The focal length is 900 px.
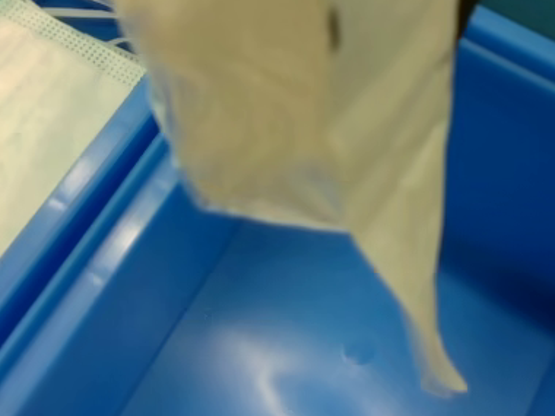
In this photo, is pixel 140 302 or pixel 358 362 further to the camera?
pixel 358 362

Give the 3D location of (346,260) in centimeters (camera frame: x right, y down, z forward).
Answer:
(2.6, 2.0, 33.8)

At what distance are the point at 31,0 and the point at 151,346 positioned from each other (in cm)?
15.7

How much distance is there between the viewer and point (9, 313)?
0.701ft

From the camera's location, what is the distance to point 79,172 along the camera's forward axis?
0.23m

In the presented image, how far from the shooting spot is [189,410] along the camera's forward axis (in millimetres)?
312

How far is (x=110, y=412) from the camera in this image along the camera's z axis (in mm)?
294

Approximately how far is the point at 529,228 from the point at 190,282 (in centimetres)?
11.5

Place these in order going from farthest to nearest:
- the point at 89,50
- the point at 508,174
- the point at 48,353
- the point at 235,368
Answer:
the point at 89,50, the point at 235,368, the point at 508,174, the point at 48,353

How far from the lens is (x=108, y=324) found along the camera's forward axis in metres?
0.24

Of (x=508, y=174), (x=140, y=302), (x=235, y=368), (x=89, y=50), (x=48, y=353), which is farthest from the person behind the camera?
(x=89, y=50)

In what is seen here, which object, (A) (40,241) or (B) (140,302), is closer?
(A) (40,241)

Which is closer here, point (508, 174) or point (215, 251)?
point (508, 174)

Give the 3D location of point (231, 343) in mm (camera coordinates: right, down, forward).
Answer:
(-16, 48, 322)

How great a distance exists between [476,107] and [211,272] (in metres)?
0.12

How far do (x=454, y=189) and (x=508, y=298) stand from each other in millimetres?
54

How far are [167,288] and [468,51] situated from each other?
114 millimetres

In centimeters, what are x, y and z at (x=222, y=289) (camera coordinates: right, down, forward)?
(-2.0, 3.0, 33.0)

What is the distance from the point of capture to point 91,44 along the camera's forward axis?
14.11 inches

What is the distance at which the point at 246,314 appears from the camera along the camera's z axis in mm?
327

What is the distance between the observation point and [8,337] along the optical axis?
0.677 feet

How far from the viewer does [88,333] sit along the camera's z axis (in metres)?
0.22

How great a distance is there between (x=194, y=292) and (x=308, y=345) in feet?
0.15
